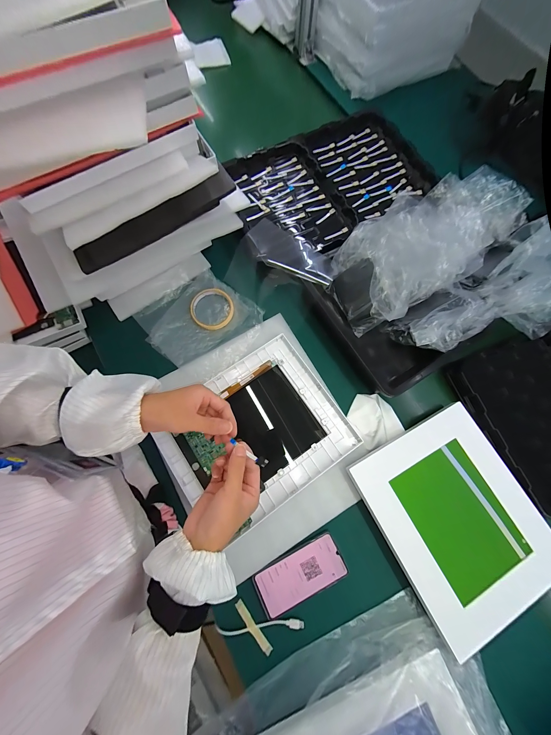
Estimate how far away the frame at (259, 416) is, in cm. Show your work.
Edge pixels: (195, 361), (306, 537)
Physical size across the view ≈ 38.1 cm
Size in the image = sqrt((306 - 195)^2 + (537 - 361)^2) = 208 px
Focal length ≈ 260 px
Depth = focal length * physical size / size in the image = 260 * 38.1 / 208 = 47.6 cm
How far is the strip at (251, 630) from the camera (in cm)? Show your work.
Edge pixels: (235, 603), (269, 655)
Physical size across the view ≈ 10.0 cm
Size in the image = sqrt((269 - 235)^2 + (655 - 603)^2) = 62 px
Depth = focal length * physical size / size in the image = 260 * 10.0 / 62 = 41.9 cm
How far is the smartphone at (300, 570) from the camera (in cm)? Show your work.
Edge pixels: (261, 599), (339, 552)
Physical size across the view ≈ 15.0 cm
Size in the image = sqrt((339 - 261)^2 + (599 - 552)^2) = 91 px
Depth = focal length * physical size / size in the image = 260 * 15.0 / 91 = 42.9 cm
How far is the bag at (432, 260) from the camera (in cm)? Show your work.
Edge pixels: (336, 296), (516, 184)
Physical size across the view ≈ 41.8 cm
Size in the image = sqrt((516 - 336)^2 + (296 - 184)^2) = 212 px
Depth = focal length * physical size / size in the image = 260 * 41.8 / 212 = 51.3 cm
